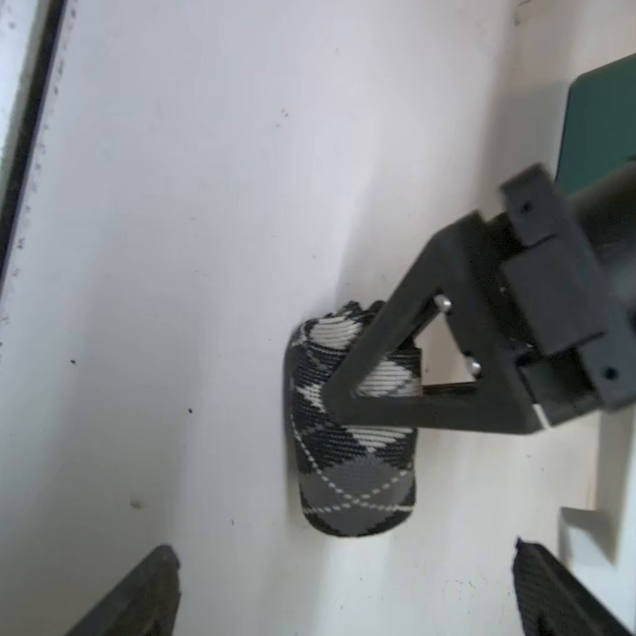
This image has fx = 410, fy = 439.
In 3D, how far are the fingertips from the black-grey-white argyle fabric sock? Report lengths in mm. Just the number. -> 67
